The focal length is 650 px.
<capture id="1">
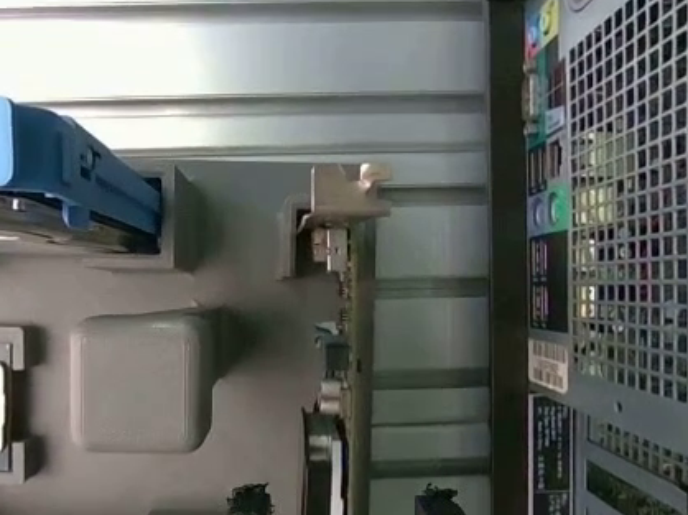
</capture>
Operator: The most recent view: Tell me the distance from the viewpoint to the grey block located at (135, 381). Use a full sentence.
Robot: Measured from the camera, the grey block located at (135, 381) is 13.6 centimeters away.
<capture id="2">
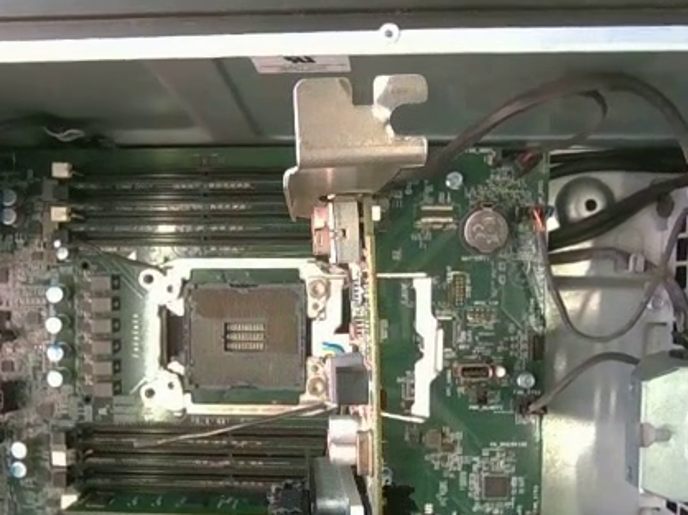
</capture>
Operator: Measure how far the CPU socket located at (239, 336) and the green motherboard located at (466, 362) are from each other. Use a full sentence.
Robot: The CPU socket located at (239, 336) and the green motherboard located at (466, 362) sit about 10.9 centimeters from each other.
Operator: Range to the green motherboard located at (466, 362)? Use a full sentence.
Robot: From the lens, the green motherboard located at (466, 362) is about 30.8 centimeters away.
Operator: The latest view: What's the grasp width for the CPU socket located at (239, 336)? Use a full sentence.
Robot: The CPU socket located at (239, 336) measures 8.2 centimeters across.
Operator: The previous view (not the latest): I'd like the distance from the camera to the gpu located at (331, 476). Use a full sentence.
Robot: The gpu located at (331, 476) lies at roughly 20.3 centimeters from the camera.
